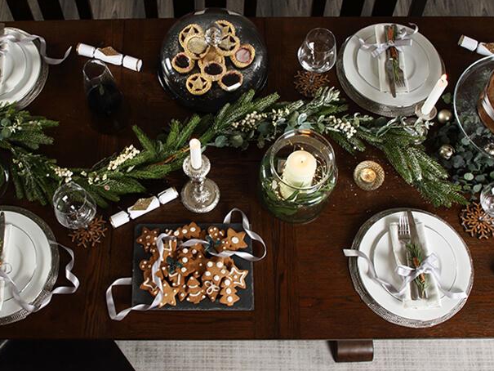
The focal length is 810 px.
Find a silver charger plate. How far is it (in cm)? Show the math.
Pixel: (372, 301)
Opposite edges: (359, 229), (438, 324)
Apparent size = √((438 − 359)² + (324 − 229)²) = 124 px
Real size ≈ 32.0 cm
Depth = focal length × real size ÷ apparent size = 810 × 32.0 ÷ 124 = 209.0 cm
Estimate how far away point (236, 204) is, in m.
2.21
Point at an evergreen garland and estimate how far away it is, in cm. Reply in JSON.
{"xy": [212, 133], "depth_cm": 219.1}
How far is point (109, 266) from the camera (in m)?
2.16
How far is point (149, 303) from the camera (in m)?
2.11
